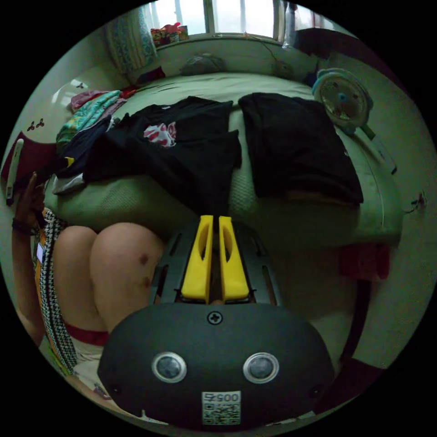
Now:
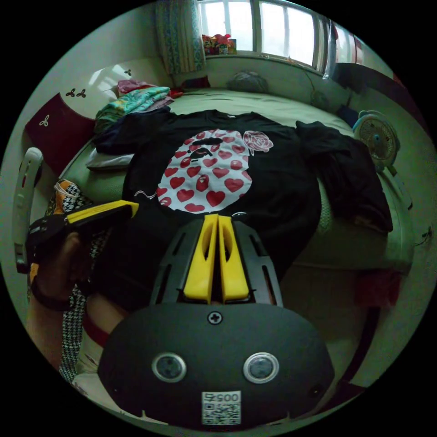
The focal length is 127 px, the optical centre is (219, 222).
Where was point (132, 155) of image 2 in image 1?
[82, 174]
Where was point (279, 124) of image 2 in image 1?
[216, 102]
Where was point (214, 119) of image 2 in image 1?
[150, 116]
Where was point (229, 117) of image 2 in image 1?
[164, 109]
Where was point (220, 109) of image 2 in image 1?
[159, 103]
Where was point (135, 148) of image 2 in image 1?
[84, 167]
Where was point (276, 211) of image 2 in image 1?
[183, 204]
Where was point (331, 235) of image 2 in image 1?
[260, 218]
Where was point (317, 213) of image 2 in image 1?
[235, 195]
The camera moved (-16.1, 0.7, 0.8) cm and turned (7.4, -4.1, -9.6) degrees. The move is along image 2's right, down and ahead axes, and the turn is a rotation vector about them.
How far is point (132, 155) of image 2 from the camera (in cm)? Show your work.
Same point in image 1: (82, 174)
Lens distortion: too large to triangulate
Depth by eye ≈ 33.8 cm
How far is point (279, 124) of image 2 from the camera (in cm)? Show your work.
Same point in image 1: (216, 102)
Lens distortion: too large to triangulate
Depth by eye ≈ 41.3 cm
